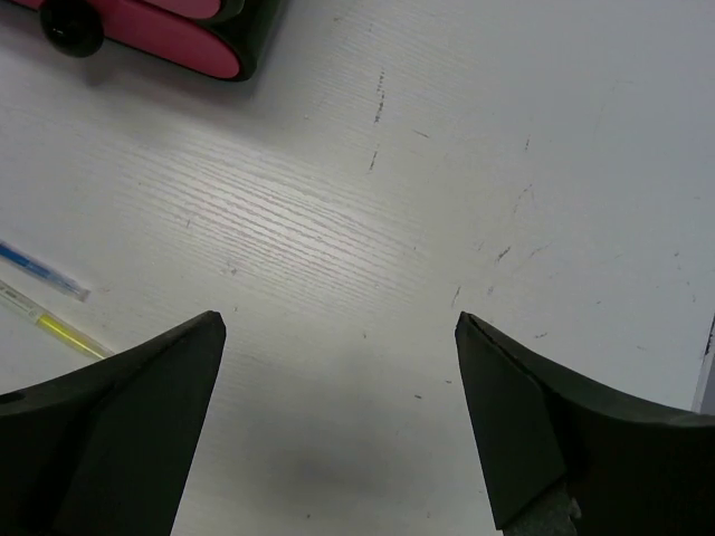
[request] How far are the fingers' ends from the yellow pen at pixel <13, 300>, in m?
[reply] The gap is 0.220 m.
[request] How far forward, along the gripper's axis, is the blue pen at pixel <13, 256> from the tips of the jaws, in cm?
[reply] Roughly 8.5 cm.
